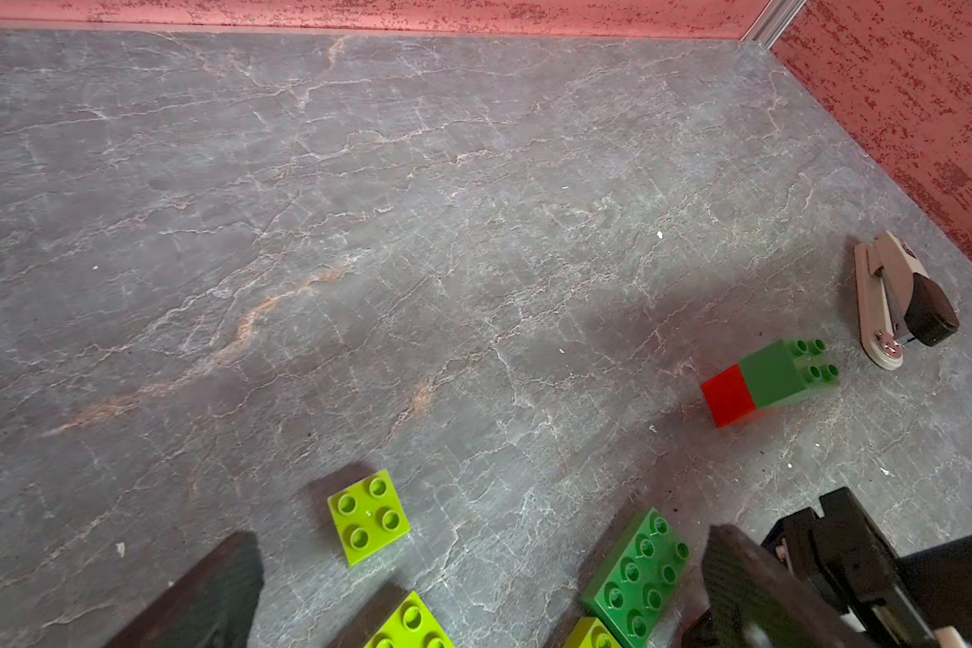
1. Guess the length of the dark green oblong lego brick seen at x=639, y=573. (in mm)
Somewhere around 63mm.
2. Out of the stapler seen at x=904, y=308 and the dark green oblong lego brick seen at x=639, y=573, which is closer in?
The dark green oblong lego brick, by the look of it.
